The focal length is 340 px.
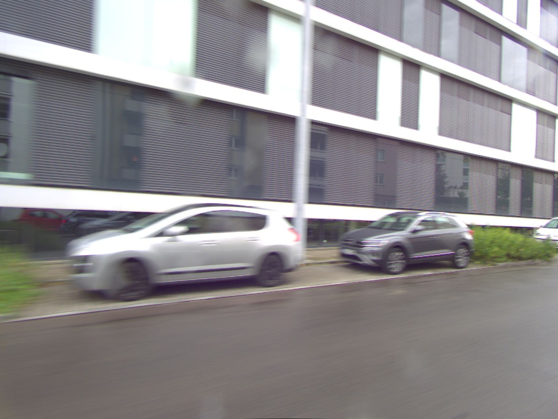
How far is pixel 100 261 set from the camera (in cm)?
549

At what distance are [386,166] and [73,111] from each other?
11956mm

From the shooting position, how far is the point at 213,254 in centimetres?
637

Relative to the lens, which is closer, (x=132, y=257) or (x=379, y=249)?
(x=132, y=257)

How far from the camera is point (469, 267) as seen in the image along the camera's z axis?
9.28 metres

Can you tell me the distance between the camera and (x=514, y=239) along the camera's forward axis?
1100 centimetres

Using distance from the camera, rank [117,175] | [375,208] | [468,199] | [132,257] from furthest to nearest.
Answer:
1. [468,199]
2. [375,208]
3. [117,175]
4. [132,257]

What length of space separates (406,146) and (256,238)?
38.2 ft

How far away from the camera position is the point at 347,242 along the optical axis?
357 inches

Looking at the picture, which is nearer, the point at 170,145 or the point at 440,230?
the point at 440,230

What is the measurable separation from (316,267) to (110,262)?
492 centimetres

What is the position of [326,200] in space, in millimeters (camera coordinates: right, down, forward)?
(1900, -361, 13780)

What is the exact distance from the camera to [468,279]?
762cm

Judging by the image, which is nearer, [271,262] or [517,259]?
[271,262]

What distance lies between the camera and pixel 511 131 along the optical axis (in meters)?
20.2

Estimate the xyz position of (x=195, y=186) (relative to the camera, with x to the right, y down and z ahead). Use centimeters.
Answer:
(-271, -71, 1123)

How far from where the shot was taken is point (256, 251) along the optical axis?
671 centimetres

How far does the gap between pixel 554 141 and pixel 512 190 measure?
614 cm

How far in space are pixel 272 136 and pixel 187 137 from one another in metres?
3.09

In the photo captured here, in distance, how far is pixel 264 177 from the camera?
1241 centimetres

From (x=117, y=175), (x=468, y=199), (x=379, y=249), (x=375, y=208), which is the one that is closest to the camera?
(x=379, y=249)

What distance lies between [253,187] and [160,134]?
3.43 m

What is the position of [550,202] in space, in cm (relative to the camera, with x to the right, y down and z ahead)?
(1861, -46, 2303)
